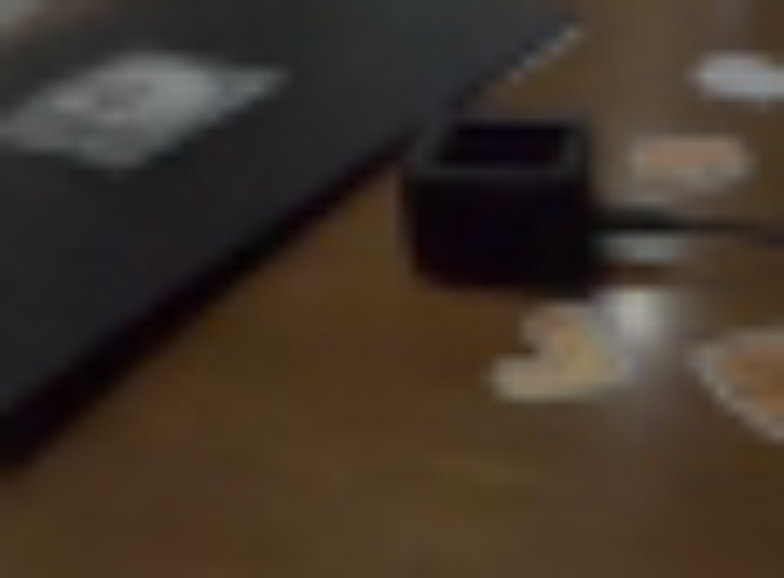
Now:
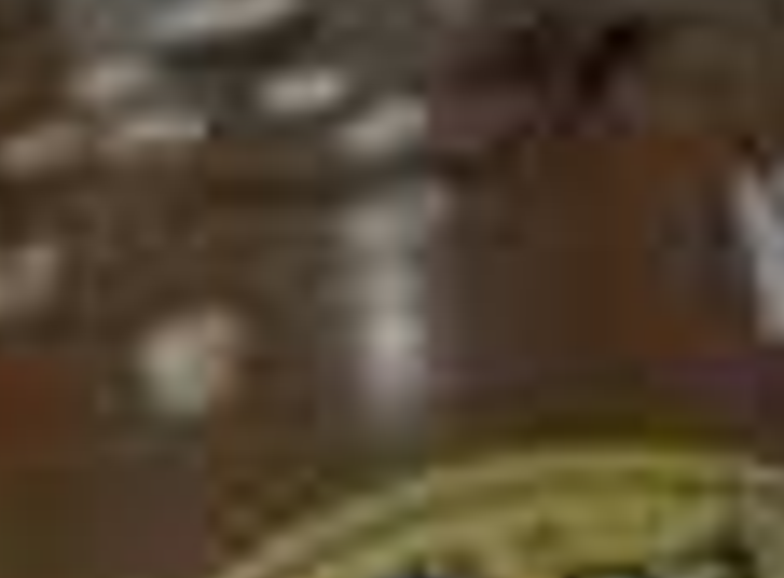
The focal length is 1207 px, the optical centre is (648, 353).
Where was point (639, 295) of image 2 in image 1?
out of view
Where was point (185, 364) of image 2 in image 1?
out of view
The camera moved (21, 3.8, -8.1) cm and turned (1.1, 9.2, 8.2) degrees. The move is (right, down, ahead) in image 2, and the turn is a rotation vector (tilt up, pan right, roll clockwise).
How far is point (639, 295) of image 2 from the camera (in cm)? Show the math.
Match in image 1: out of view, so can't triangulate
Estimated depth ≈ 36.3 cm
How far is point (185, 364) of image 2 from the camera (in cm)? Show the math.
Match in image 1: out of view, so can't triangulate
Estimated depth ≈ 34.0 cm
